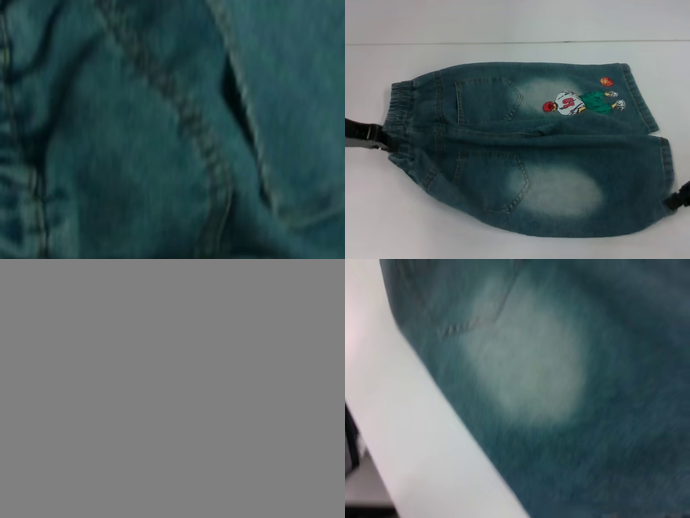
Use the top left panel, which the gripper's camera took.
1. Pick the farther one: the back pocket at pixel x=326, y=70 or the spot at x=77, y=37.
the back pocket at pixel x=326, y=70
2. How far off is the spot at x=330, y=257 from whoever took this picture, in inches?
Looks like 12.1 inches.
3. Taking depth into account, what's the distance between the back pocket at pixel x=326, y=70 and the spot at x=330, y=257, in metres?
Best guess: 0.084 metres.
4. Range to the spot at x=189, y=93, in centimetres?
Around 27.2 centimetres.
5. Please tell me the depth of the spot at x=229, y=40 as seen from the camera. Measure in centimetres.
30.6 centimetres.
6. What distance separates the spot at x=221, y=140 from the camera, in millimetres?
Close to 267 millimetres.
